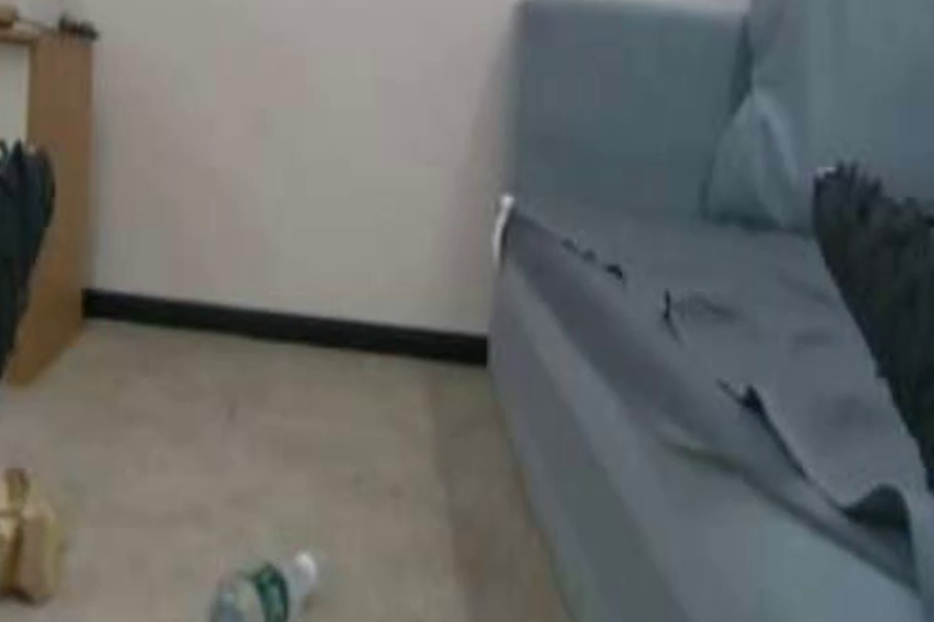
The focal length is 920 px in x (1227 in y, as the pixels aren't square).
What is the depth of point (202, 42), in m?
1.882
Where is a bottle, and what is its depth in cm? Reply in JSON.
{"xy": [260, 598], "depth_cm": 91.3}
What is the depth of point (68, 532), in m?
1.117
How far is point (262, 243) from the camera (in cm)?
190.3
